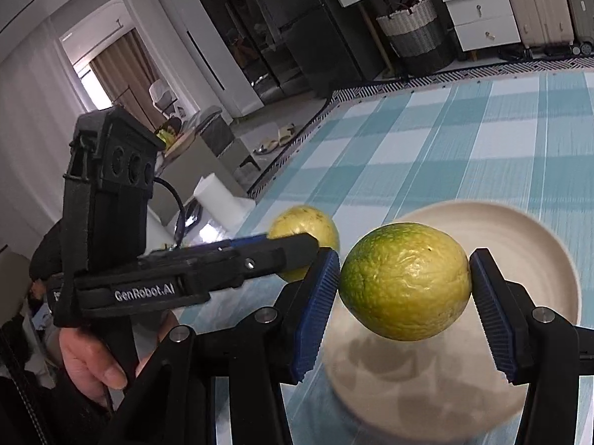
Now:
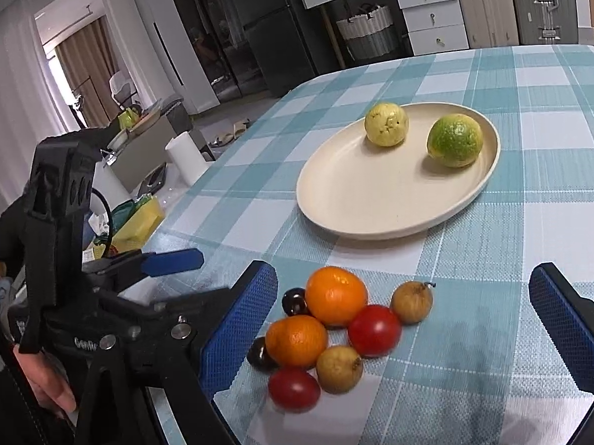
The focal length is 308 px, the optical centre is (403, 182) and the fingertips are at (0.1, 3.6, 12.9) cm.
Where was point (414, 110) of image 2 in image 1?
[471, 209]
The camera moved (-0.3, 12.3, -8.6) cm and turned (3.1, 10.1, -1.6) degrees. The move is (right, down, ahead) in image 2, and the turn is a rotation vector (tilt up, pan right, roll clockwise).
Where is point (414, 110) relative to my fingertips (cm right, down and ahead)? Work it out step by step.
Same point in image 1: (471, 209)
Lens distortion: small
With the camera's turn undone = (471, 209) rotated by (-3.1, -10.1, 1.6) degrees = (415, 226)
Shift in y = 226 − 110 = 116 px
Pixels from centre = 226 − 182 = 44 px
Depth = (focal length × move down − pixels from centre × move ahead) ÷ shift = (308 × 12.3 − 44 × (-8.6)) ÷ 116 = (3788.4 − (-378.4)) ÷ 116 = 4166.8 ÷ 116 = 35.9 cm
Right of the camera ≈ 1.3 cm
Down from the camera ≈ -8.6 cm
Offset = (right, down, depth) − fingertips = (1.3, -8.6, 35.9) − (0.1, 3.6, 12.9) = (1.2, -12.2, 23.0) cm
Between the fingers? no
